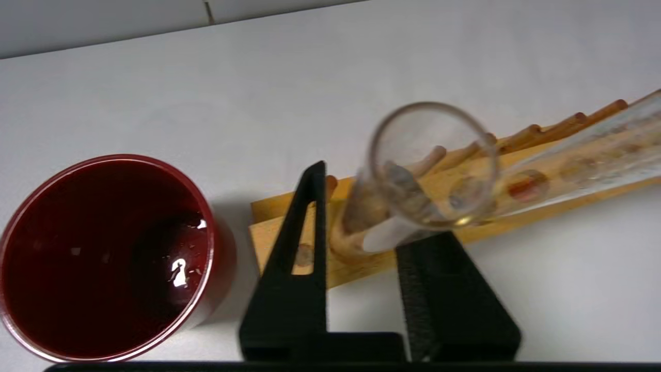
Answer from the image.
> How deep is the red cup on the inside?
roughly 3.5 inches
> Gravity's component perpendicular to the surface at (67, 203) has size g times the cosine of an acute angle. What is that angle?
roughly 80°
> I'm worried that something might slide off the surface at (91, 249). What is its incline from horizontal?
roughly 86°
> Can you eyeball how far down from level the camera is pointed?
roughly 73°
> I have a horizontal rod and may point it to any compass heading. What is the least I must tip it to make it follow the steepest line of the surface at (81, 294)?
roughly 84°
